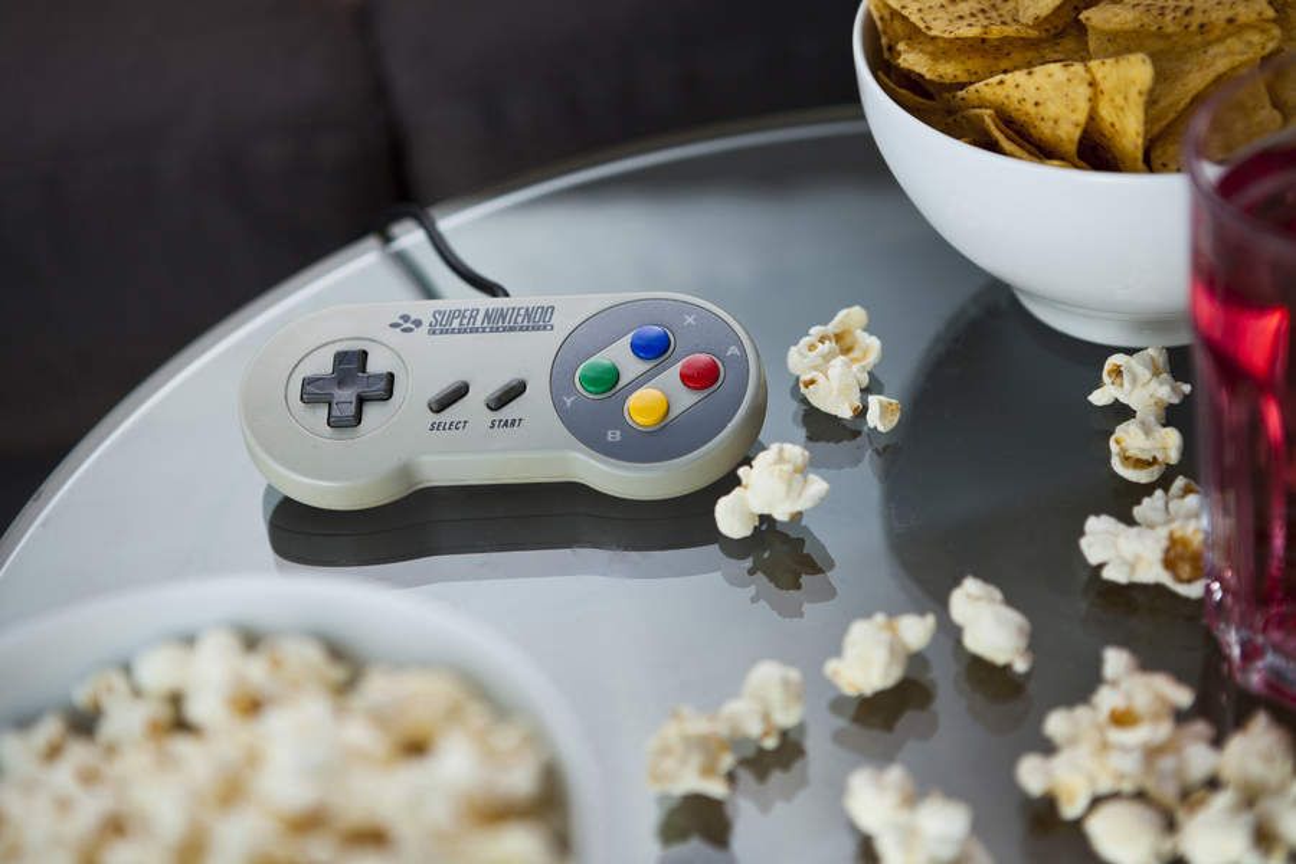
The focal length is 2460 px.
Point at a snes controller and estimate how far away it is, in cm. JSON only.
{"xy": [503, 398], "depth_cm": 65.5}
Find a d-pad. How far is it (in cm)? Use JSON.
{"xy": [347, 388], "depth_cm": 66.1}
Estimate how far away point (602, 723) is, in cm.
60.5
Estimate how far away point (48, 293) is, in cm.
98.7
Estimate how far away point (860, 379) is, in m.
0.676
